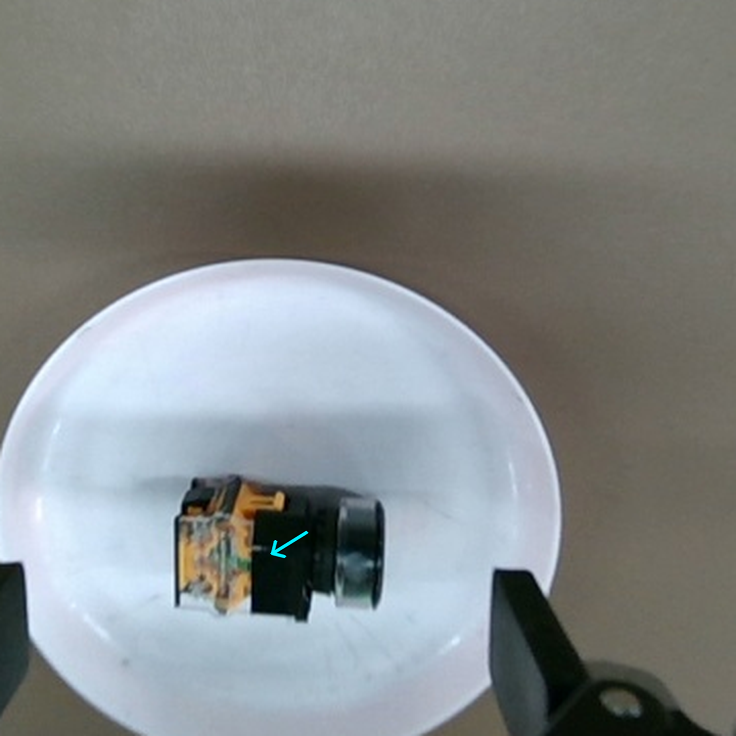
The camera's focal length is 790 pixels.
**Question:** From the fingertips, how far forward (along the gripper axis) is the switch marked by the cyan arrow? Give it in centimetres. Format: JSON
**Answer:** {"result_cm": 8}

